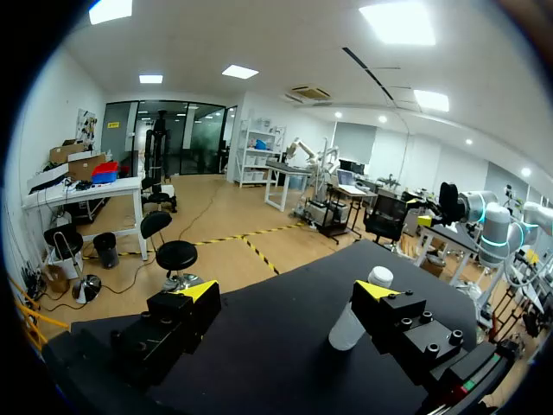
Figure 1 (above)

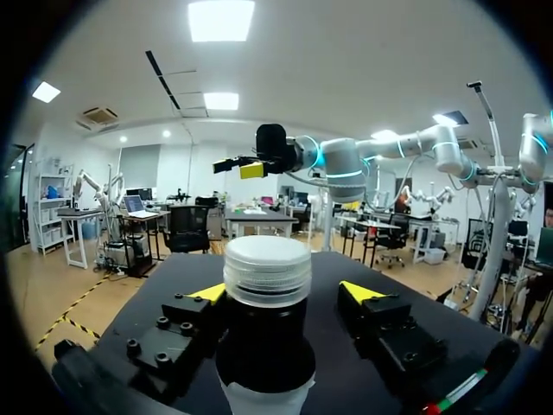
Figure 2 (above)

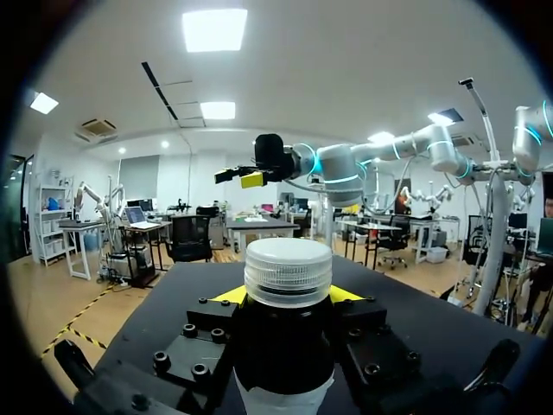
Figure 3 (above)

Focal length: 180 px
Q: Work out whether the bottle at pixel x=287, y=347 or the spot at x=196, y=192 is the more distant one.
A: spot at x=196, y=192
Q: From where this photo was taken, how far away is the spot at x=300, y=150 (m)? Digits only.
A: 0.46
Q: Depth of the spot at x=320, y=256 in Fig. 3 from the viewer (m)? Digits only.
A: 0.08
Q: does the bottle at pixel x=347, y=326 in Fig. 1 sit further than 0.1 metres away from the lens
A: Yes.
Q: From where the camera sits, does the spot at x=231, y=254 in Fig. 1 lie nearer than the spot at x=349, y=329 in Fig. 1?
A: No.
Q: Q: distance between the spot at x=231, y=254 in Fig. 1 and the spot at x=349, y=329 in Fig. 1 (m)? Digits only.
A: 1.71
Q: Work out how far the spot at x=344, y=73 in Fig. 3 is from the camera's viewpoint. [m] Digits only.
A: 1.44
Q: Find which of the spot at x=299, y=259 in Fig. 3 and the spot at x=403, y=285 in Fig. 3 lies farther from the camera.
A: spot at x=403, y=285 in Fig. 3
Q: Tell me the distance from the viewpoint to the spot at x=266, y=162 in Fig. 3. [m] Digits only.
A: 0.38
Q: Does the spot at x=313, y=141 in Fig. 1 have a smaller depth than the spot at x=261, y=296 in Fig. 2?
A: No.
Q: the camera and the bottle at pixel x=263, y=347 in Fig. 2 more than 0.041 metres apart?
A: Yes.
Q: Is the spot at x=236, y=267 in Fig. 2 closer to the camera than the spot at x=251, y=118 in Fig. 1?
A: Yes.
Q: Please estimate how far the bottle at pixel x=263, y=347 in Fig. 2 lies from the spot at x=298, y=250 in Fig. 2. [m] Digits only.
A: 0.05
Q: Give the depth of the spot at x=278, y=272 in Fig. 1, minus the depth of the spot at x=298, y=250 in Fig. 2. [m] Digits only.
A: 1.59
